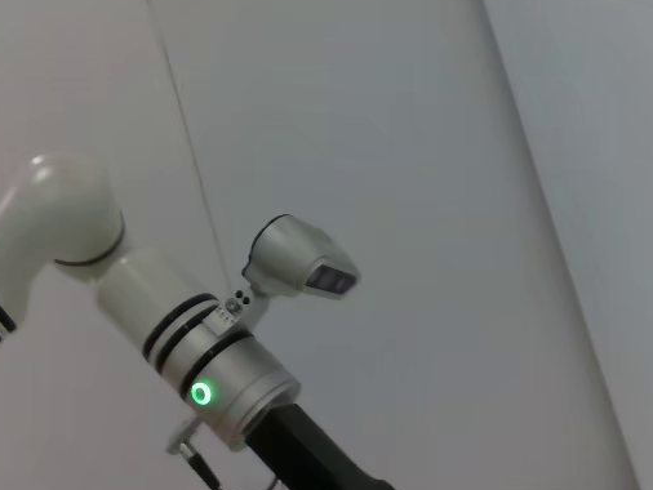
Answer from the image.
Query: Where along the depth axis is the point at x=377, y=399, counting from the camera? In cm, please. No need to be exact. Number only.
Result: 86
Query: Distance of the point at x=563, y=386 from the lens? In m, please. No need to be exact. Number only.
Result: 0.88
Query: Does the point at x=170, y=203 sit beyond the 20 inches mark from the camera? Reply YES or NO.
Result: YES
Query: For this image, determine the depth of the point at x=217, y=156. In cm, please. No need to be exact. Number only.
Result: 87
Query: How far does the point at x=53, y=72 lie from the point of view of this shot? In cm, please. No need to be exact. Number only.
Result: 85
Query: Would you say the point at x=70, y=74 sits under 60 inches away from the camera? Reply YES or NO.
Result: YES
